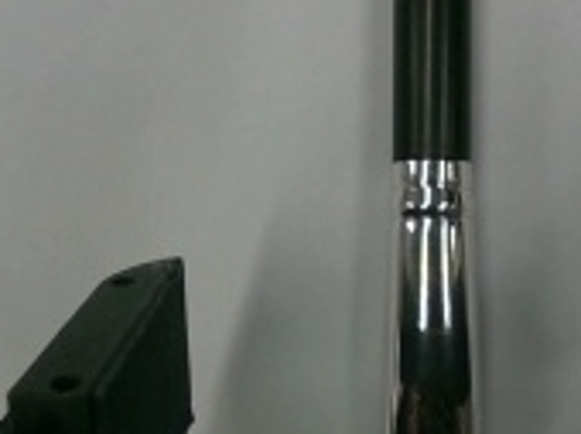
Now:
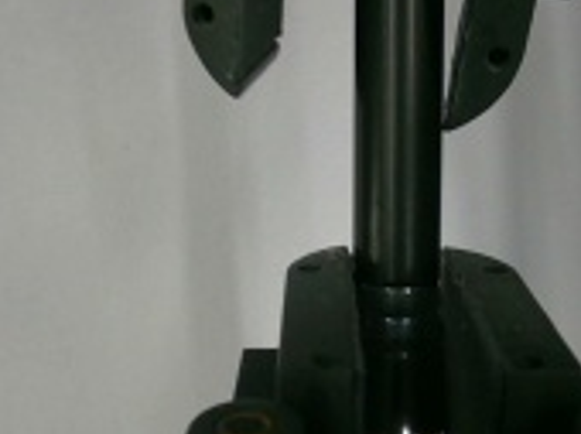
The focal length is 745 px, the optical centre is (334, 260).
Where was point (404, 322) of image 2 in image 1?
moved
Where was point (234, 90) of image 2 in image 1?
moved
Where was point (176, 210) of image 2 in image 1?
out of view
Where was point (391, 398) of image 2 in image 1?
moved
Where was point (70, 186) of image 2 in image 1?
out of view
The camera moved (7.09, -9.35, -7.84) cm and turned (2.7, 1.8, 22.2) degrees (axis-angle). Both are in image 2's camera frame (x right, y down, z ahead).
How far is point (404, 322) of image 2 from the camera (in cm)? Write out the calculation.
Same point in image 1: it moved, so can't triangulate
Depth by eye ~ 8.8 cm
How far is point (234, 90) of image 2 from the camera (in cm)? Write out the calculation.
Same point in image 1: it moved, so can't triangulate
Depth by eye ~ 10.8 cm
